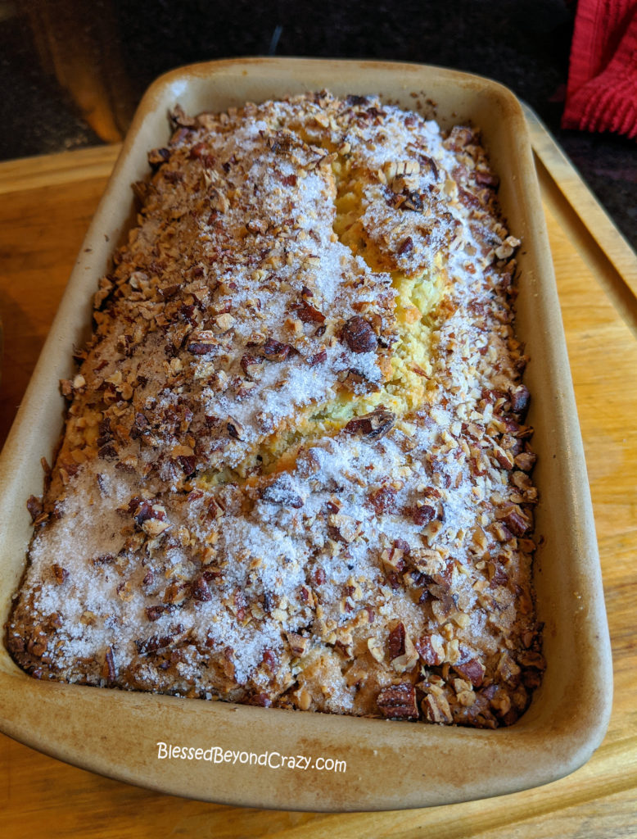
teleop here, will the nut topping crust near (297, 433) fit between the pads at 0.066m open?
Nope.
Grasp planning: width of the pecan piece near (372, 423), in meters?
About 0.006m.
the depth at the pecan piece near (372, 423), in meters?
About 0.230m.
